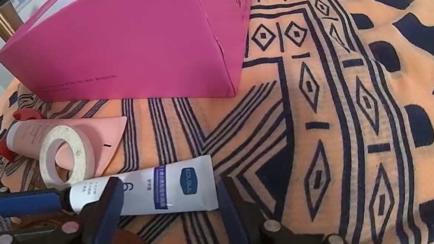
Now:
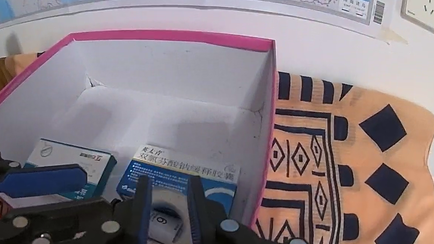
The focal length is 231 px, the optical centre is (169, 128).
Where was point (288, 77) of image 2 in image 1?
out of view
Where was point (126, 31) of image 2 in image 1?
out of view
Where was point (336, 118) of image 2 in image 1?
out of view
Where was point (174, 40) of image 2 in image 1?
out of view
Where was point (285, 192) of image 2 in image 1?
[285, 7]
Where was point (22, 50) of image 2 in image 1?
hidden
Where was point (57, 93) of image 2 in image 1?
hidden
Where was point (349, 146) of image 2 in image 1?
out of view
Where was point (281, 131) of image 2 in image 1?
out of view
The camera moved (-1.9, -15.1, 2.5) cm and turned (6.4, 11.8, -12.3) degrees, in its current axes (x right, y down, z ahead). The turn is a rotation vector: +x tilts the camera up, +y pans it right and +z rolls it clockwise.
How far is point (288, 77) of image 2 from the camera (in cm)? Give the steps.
In image 1: out of view, so can't triangulate
Depth ≈ 25.7 cm
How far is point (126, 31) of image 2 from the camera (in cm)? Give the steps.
In image 1: out of view, so can't triangulate
Depth ≈ 28.2 cm
